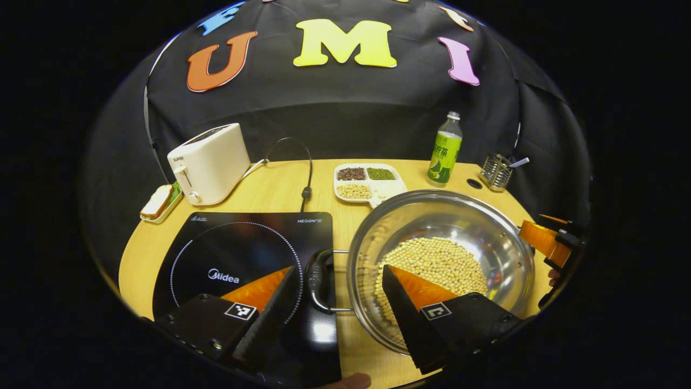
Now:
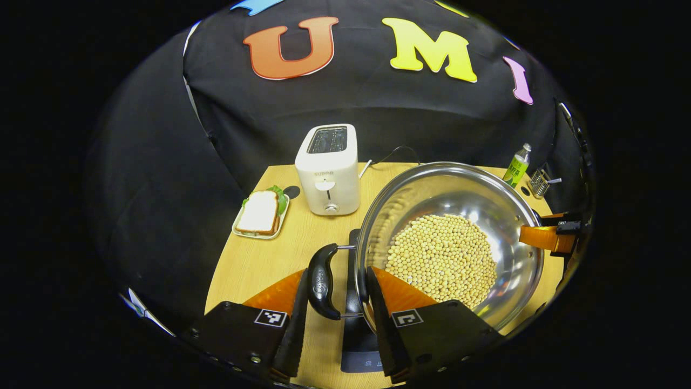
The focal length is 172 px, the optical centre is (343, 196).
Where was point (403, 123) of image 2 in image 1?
[305, 120]
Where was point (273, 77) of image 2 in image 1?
[198, 89]
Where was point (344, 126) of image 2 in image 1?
[229, 125]
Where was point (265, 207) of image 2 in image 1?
[161, 197]
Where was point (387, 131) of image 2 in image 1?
[290, 130]
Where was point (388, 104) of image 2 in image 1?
[288, 102]
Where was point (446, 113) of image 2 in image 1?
[358, 104]
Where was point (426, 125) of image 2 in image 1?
[333, 119]
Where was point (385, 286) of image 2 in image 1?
on the gripper
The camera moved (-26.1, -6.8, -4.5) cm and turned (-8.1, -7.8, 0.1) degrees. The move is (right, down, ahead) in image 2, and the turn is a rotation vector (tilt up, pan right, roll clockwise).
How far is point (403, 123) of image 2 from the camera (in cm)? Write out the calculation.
In image 1: (305, 120)
Lens distortion: too large to triangulate
Depth ~ 51.4 cm
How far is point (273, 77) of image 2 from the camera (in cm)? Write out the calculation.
In image 1: (198, 89)
Lens distortion: too large to triangulate
Depth ~ 38.0 cm
